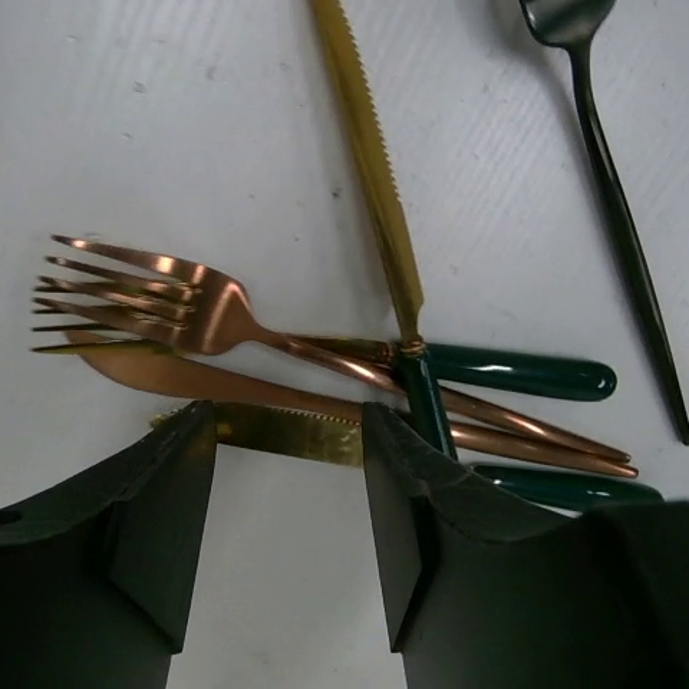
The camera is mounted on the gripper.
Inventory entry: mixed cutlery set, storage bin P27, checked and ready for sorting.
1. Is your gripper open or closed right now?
My gripper is open, with a clear gap between its fingers.
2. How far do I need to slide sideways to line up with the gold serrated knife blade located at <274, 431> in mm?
left by 5 millimetres
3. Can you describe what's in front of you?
I see a loose pile of cutlery on a whitish surface, with copper pieces and gold pieces that have dark green handles. A separate dark utensil lies off to the right, and my two black gripper fingers reach in from the bottom.
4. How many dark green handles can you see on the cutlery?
Three
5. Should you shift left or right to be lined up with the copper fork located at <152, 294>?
left
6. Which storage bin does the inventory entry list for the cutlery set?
Bin P27
